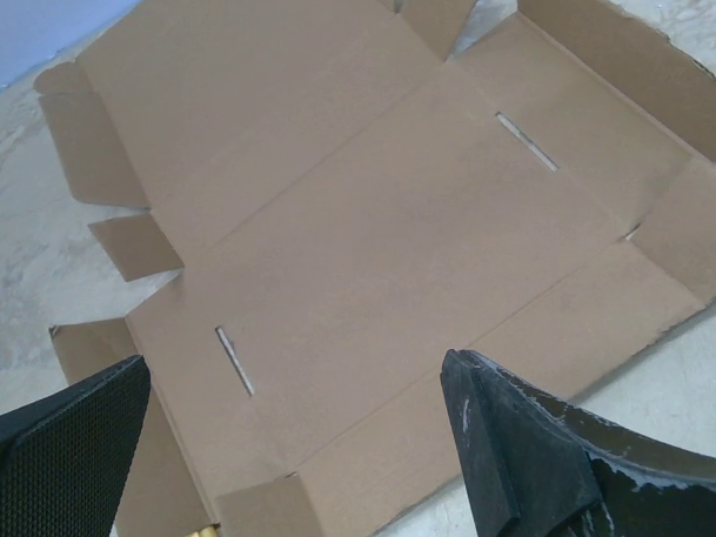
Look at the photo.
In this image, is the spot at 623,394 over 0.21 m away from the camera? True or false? true
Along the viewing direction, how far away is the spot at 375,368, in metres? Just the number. 0.331
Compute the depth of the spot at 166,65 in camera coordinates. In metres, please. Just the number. 0.476
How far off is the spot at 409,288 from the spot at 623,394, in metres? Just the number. 0.139
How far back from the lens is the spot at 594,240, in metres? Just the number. 0.317
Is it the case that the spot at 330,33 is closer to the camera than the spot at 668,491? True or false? false
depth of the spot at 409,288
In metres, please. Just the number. 0.341
